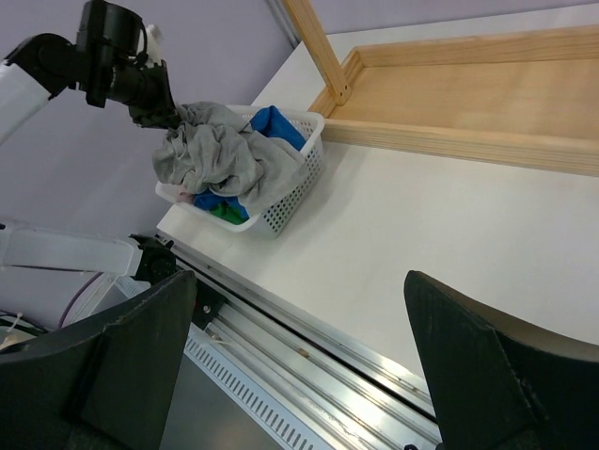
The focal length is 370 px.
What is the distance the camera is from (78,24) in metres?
0.74

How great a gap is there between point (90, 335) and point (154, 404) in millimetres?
38

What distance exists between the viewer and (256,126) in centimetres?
73.1

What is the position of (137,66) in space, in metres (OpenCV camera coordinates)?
(-0.244, -0.239, 0.556)

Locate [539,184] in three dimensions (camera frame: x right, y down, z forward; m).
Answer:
(0.332, -0.055, 0.501)

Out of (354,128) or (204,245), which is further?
(204,245)

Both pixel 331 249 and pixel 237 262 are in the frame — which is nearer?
pixel 331 249

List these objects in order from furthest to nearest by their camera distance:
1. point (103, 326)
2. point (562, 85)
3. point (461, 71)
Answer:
point (461, 71), point (562, 85), point (103, 326)

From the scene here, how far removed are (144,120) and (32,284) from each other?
1.593ft

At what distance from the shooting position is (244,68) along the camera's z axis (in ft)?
3.43

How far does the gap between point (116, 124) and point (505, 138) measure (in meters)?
0.79

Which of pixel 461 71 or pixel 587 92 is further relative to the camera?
pixel 461 71

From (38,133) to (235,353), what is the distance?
0.60 meters

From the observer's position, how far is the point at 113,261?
583mm

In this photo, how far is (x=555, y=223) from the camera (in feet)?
1.52

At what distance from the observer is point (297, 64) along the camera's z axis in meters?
1.03

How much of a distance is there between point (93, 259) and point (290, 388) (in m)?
0.35

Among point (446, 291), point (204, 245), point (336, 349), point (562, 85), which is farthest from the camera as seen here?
point (204, 245)

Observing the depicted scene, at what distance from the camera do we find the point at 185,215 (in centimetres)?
88.5

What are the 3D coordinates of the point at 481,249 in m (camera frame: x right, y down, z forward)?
(0.246, 0.034, 0.491)

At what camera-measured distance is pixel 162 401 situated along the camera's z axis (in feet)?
0.37

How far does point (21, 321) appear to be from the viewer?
31.01 inches

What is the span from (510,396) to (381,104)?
0.74 meters
